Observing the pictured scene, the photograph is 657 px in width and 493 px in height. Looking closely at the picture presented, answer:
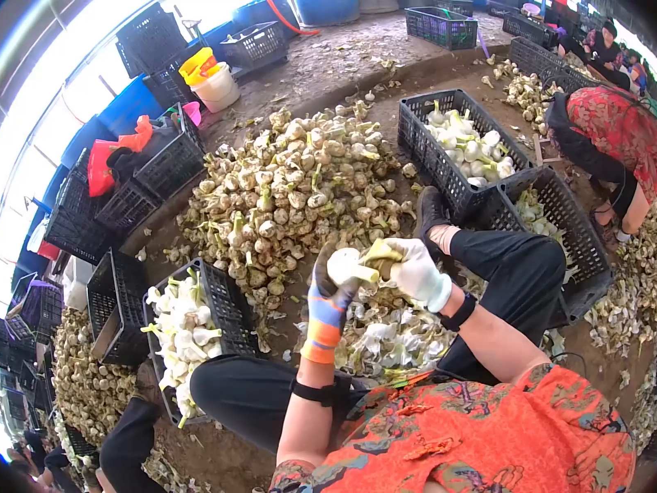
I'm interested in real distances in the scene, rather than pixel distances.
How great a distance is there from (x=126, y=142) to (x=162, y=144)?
173 mm

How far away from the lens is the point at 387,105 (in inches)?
41.82

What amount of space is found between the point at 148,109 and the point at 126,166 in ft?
3.133

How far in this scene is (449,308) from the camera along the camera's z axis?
0.322 metres

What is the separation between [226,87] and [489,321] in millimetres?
1421

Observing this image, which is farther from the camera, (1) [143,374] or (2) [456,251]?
(1) [143,374]

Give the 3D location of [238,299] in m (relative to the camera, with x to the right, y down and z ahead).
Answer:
(-0.292, 0.170, 0.774)

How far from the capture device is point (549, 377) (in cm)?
17.5

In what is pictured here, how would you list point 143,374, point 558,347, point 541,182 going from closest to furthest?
point 558,347
point 541,182
point 143,374

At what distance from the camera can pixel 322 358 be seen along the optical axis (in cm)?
34.7

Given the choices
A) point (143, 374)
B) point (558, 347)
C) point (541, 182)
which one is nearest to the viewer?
point (558, 347)

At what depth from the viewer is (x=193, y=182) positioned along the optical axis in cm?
96.0

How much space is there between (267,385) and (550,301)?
54.3 cm

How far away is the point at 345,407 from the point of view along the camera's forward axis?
14.61 inches

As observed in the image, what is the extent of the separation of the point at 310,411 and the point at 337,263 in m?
0.231

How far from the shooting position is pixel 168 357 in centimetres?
51.3

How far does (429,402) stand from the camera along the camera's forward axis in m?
0.269

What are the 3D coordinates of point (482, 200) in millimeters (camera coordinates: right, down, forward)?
(467, -146, 660)

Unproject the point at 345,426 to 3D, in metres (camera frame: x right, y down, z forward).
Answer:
(0.026, 0.302, 0.346)

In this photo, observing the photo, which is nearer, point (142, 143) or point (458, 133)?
point (458, 133)

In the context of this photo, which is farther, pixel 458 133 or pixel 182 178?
pixel 182 178

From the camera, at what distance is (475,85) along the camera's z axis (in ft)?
3.410

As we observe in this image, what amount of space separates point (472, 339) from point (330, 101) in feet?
3.660
